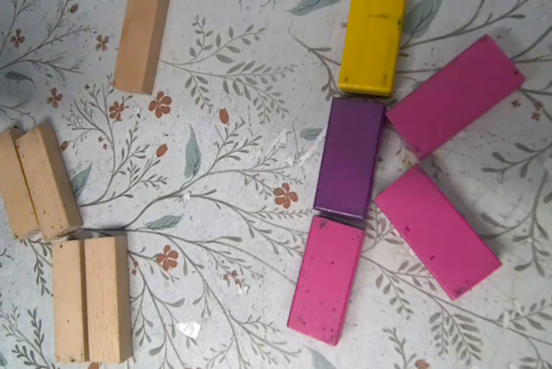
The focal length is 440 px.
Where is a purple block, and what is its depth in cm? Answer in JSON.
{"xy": [345, 179], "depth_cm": 24.1}
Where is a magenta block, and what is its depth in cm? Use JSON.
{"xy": [481, 77], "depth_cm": 22.2}
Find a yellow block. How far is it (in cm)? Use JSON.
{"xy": [371, 47], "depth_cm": 24.1}
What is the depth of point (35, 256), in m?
0.33
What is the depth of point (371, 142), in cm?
23.8
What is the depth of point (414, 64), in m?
0.25
